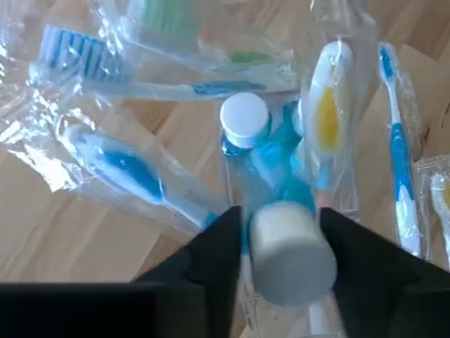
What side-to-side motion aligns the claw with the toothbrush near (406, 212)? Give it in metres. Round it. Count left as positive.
-0.11
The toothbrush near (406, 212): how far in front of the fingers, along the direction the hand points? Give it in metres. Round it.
0.11
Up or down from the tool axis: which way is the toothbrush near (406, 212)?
down
